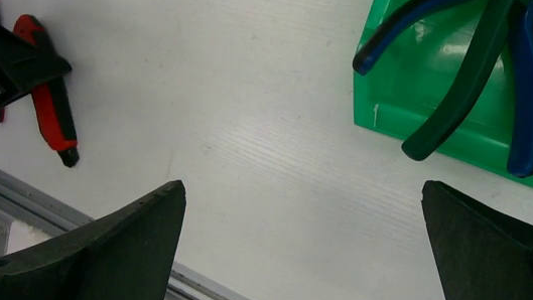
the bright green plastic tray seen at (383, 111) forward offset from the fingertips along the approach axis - 91 millimetres
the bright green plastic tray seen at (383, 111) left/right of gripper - right
